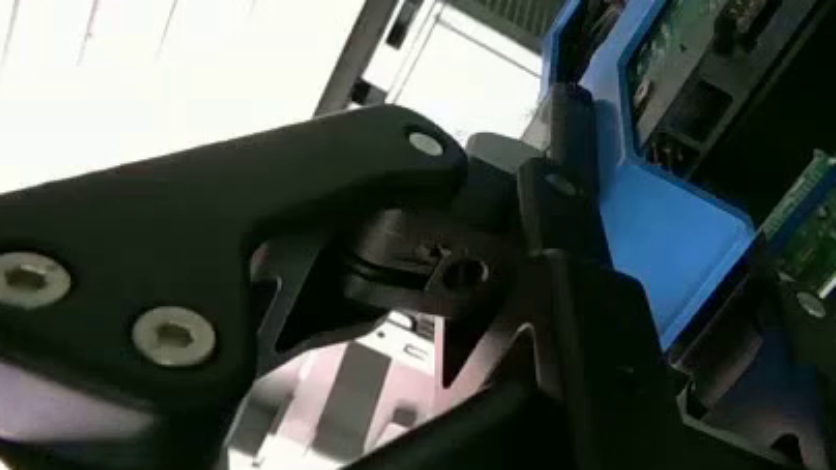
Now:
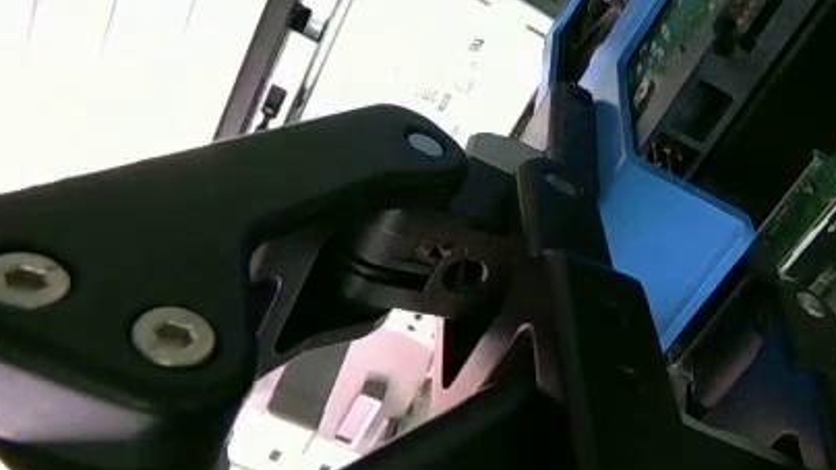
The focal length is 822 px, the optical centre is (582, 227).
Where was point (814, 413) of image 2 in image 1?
on the gripper
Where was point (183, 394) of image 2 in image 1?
on the gripper
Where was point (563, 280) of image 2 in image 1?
on the gripper
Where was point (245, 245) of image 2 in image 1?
on the gripper
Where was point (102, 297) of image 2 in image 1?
on the gripper
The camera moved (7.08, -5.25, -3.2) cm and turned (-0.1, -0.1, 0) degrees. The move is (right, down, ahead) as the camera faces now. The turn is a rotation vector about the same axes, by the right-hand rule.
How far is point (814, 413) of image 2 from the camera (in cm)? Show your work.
Same point in image 1: it moves with the camera, so can't triangulate
Depth by eye: about 10.2 cm
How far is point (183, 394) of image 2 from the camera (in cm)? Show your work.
Same point in image 1: it moves with the camera, so can't triangulate
Depth by eye: about 6.4 cm
